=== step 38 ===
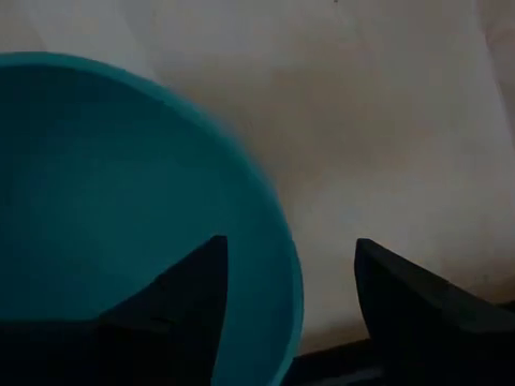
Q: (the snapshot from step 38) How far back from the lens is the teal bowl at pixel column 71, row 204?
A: approximately 17.5 cm
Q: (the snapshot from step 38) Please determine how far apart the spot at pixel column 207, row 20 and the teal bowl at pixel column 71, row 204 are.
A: approximately 11.2 cm
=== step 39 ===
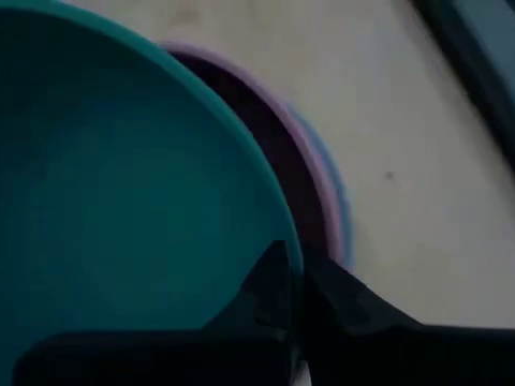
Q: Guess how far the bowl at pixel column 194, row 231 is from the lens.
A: approximately 12.6 cm
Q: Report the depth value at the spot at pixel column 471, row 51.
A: approximately 28.1 cm
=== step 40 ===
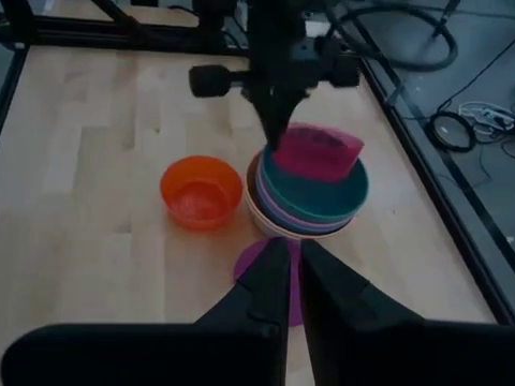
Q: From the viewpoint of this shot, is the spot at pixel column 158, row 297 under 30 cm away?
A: no
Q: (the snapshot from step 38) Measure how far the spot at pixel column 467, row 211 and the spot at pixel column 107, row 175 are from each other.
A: approximately 17.9 cm
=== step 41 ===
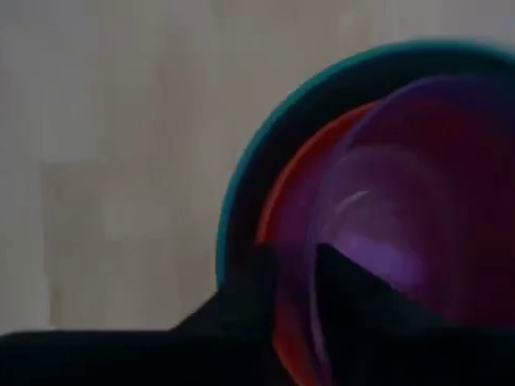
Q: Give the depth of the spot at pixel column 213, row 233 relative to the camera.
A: approximately 23.8 cm
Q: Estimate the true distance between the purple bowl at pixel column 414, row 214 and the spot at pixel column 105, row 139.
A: approximately 20.7 cm
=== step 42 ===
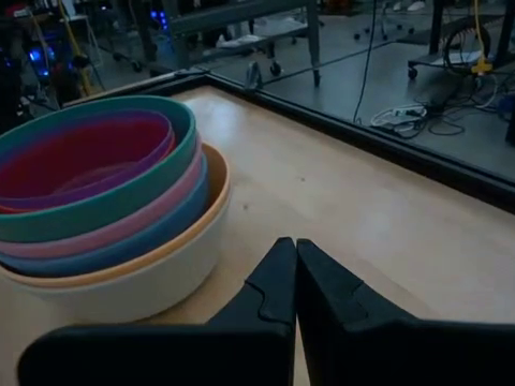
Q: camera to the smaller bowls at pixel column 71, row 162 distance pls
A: approximately 28.2 cm
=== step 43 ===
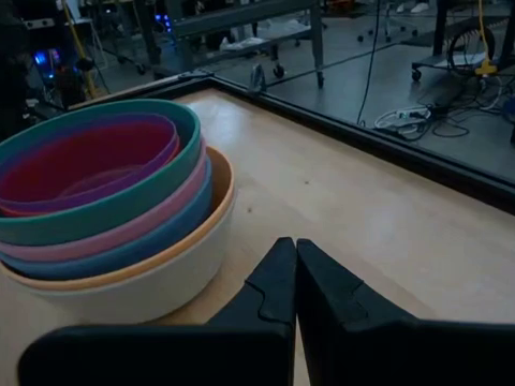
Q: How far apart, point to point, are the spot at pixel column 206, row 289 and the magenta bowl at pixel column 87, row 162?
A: approximately 14.6 cm
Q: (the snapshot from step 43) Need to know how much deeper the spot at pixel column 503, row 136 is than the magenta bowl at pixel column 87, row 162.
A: approximately 156.3 cm
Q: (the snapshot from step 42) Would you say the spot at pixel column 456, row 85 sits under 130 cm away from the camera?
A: no
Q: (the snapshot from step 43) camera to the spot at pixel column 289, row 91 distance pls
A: approximately 302.8 cm
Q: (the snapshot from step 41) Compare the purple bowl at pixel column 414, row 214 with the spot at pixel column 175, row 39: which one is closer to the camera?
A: the purple bowl at pixel column 414, row 214
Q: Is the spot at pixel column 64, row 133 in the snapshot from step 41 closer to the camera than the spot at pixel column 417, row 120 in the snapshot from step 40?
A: yes
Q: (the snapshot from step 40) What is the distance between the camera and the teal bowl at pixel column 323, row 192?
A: approximately 47.8 cm
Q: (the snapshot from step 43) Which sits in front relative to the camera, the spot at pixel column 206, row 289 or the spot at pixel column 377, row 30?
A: the spot at pixel column 206, row 289
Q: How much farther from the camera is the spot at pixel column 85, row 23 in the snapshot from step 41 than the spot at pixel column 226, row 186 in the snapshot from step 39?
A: 14.0 cm
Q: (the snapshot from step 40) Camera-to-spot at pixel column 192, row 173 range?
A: approximately 55.1 cm
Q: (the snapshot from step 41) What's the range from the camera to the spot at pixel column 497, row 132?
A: approximately 13.5 cm
